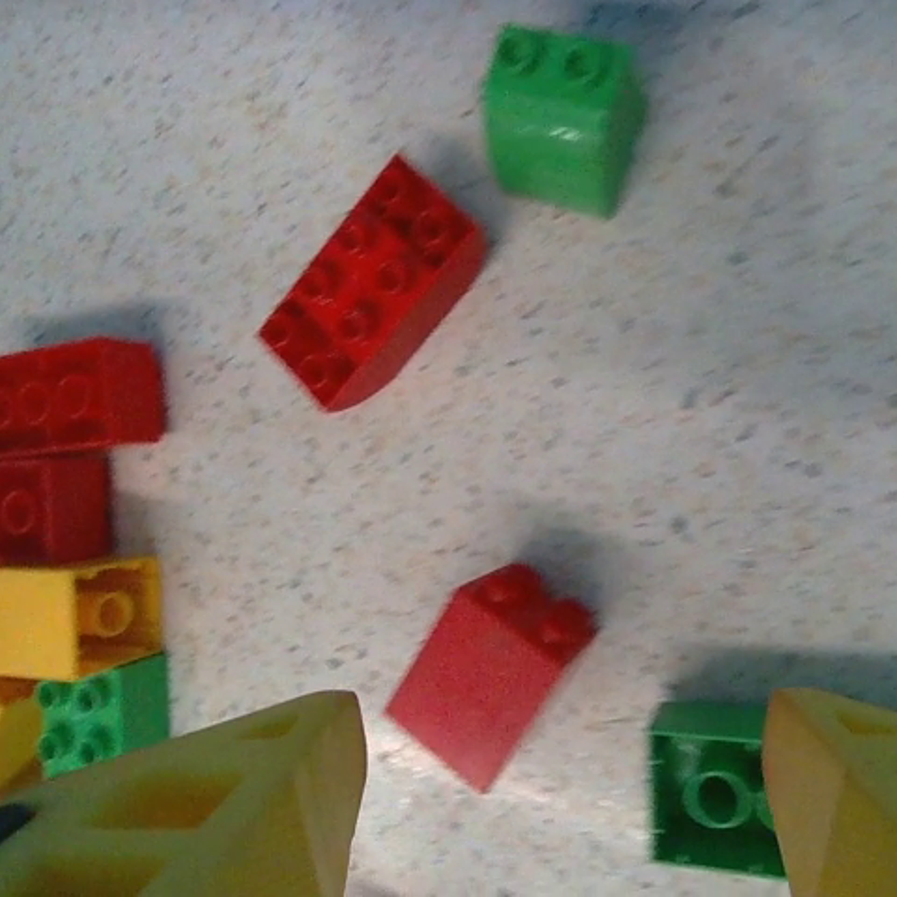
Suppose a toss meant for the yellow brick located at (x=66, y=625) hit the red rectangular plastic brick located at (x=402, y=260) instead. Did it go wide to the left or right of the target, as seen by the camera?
right

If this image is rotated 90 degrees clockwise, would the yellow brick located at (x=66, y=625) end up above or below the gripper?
above

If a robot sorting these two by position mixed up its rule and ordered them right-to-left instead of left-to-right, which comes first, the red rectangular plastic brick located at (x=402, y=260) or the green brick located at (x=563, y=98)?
the green brick

